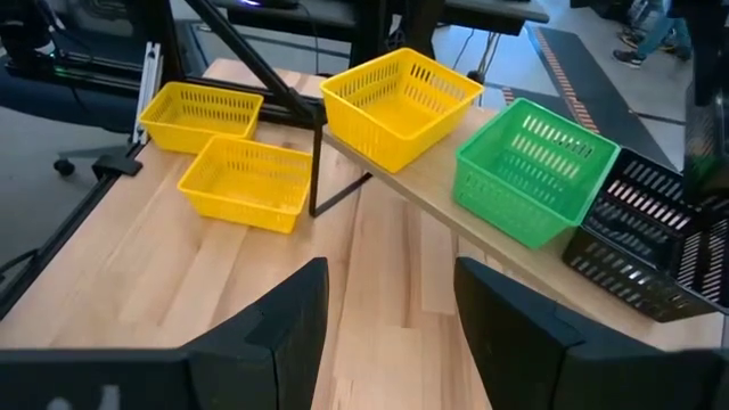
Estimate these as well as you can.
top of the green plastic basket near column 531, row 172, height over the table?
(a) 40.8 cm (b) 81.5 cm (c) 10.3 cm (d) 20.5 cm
d
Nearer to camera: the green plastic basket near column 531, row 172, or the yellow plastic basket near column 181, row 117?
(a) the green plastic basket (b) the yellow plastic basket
a
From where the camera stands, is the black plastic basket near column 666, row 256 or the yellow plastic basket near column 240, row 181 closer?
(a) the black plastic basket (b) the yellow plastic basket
a
